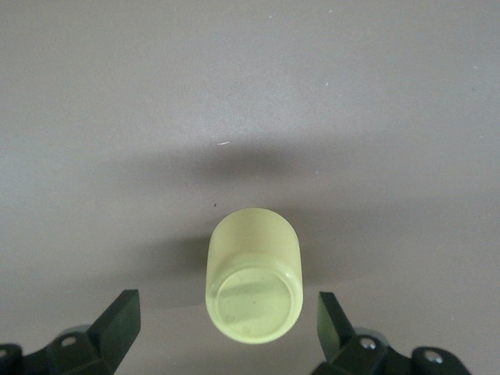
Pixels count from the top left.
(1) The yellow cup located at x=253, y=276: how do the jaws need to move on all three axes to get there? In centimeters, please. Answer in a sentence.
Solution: Shift 1.2 centimeters to the right, 1.2 centimeters up and 0.3 centimeters forward.
